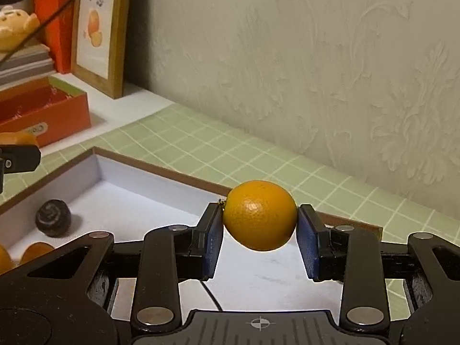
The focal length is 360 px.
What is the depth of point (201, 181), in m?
0.349
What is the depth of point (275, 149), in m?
0.492
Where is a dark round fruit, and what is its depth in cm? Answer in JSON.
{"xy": [52, 217], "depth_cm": 30.8}
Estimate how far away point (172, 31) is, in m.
0.632
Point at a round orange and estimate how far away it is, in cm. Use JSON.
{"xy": [259, 215], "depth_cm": 13.4}
